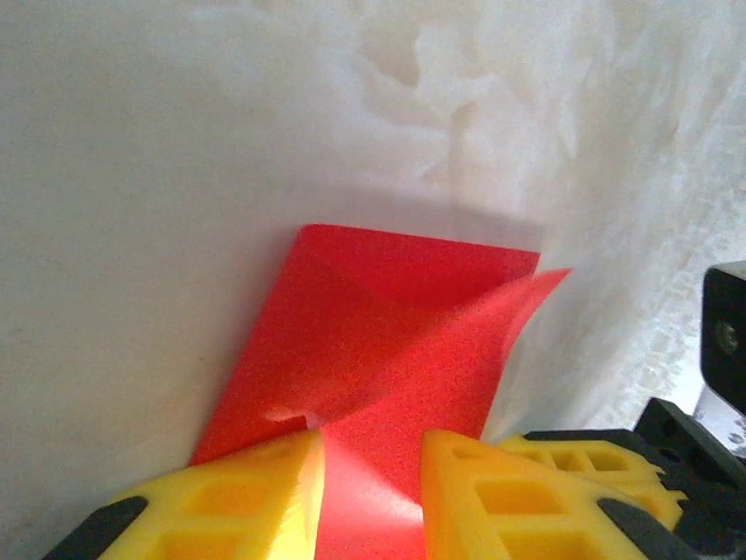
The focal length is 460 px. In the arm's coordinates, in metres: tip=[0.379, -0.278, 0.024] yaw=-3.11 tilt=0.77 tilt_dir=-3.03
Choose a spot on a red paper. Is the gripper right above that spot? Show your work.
Red paper: at (385, 335)
Where the gripper would land: (348, 435)
Gap right in the picture ≈ 0.010 m
Gap up in the picture ≈ 0.021 m
Picture right, in the arm's axes = (cos(yaw), sin(yaw)) = (cos(-3.11), sin(-3.11)) = (-1.000, -0.032)
Picture up, in the arm's axes = (-sin(yaw), cos(yaw)) = (0.032, -1.000)
Move = gap right · picture right + gap up · picture up = 0.010 · (-1.000, -0.032) + 0.021 · (0.032, -1.000) = (-0.009, -0.021) m
Goal = tip + move = (0.379, -0.278) + (-0.009, -0.021) = (0.370, -0.299) m
Length of the move = √((-0.009)² + (-0.021)²) = 0.023 m
Lined up (within 0.02 m)? 0.023 ≥ 0.02, so no
